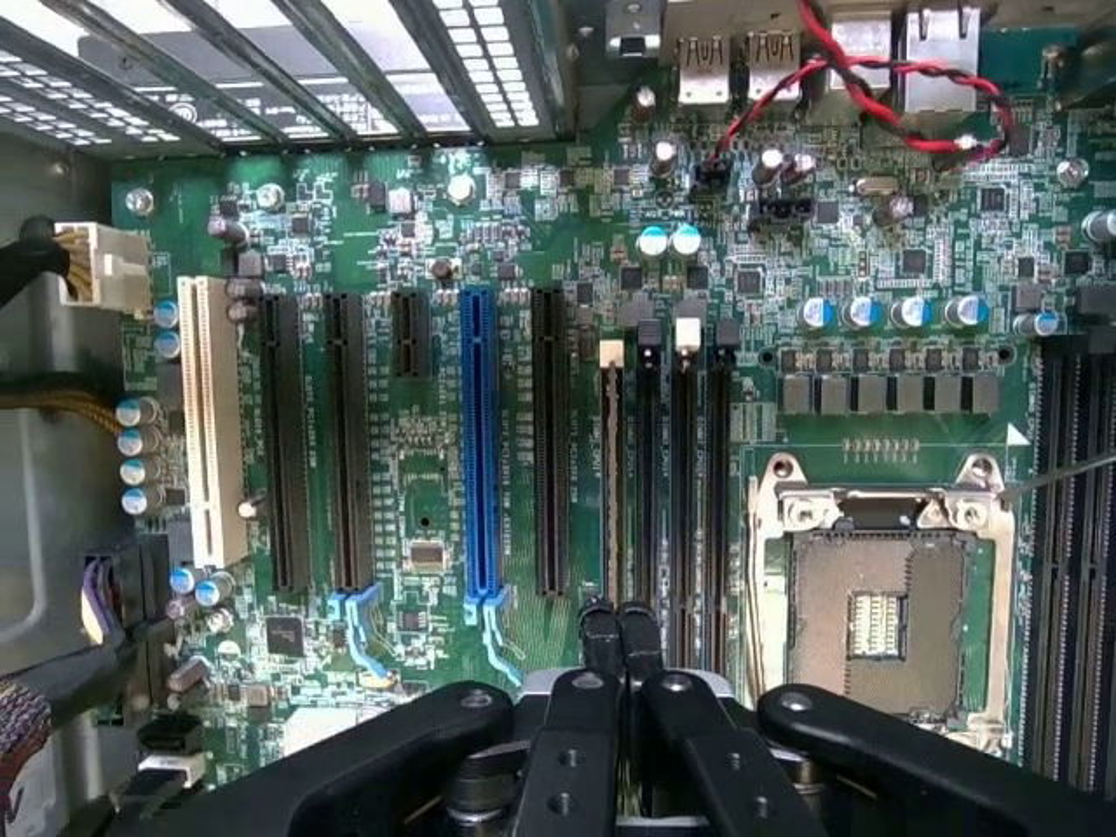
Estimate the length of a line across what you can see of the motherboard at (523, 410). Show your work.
Actual span ≈ 26.9 cm
Endpoints: (137, 421), (1040, 396)
Span in the image = sqrt((1040 - 137)^2 + (421 - 396)^2) = 903 px
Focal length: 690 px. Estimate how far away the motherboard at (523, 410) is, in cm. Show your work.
Distance = focal length * actual span / span in the image = 690 * 26.9 / 903 = 20.6 cm
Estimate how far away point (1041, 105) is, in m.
0.188
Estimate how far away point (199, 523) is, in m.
0.202
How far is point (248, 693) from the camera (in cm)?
22.0
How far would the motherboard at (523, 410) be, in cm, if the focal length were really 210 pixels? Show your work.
Distance = focal length * actual span / span in the image = 210 * 26.9 / 903 = 6.3 cm
